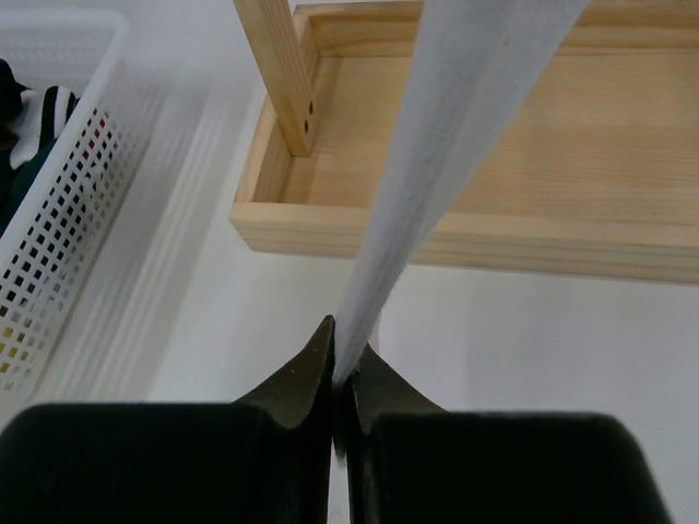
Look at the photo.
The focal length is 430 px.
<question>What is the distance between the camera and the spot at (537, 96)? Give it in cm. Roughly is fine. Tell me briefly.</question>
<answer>I'd say 37 centimeters.</answer>
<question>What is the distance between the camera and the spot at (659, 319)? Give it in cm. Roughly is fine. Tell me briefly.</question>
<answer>I'd say 28 centimeters.</answer>
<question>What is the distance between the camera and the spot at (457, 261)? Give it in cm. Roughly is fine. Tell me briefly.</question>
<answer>I'd say 31 centimeters.</answer>
